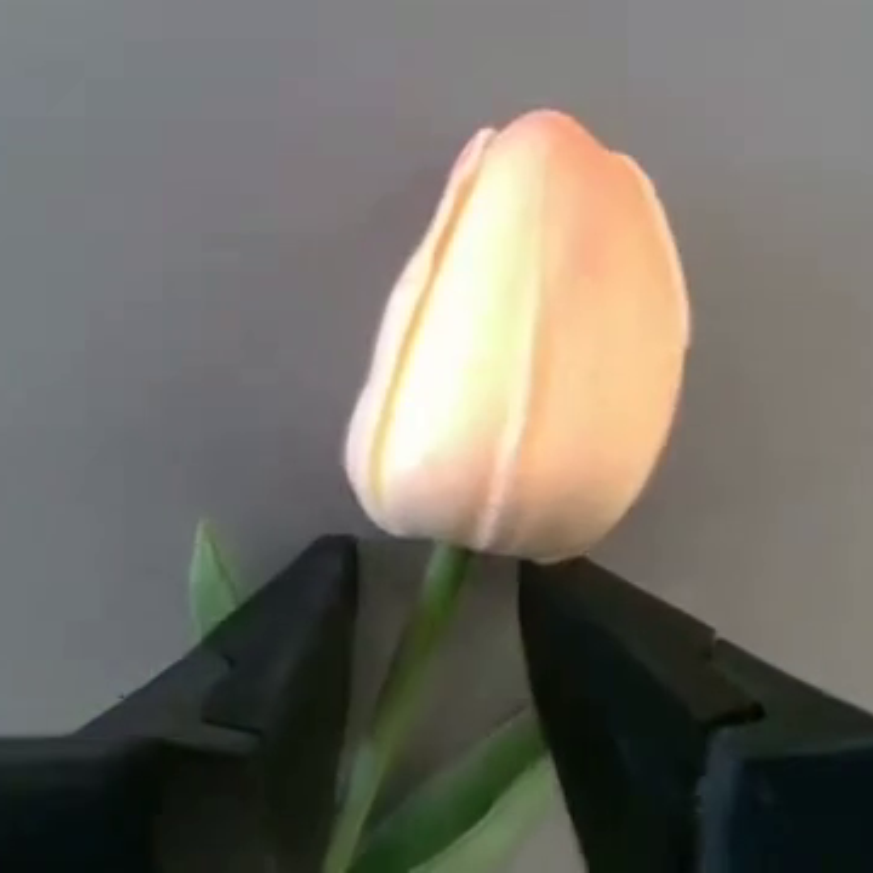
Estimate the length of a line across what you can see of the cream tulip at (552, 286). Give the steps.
Real span: about 4.4 cm
Edge pixels: (473, 547), (597, 142)
Span in pixels = sqrt((597 - 473)^2 + (547 - 142)^2) = 424 px
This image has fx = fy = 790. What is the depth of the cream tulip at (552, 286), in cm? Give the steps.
Depth = focal length * real span / span in pixels = 790 * 4.4 / 424 = 8.2 cm
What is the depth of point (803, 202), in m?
0.10
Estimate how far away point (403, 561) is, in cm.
10.0
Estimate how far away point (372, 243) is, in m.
0.09
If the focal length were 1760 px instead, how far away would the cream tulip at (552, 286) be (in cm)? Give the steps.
Depth = focal length * real span / span in pixels = 1760 * 4.4 / 424 = 18.3 cm
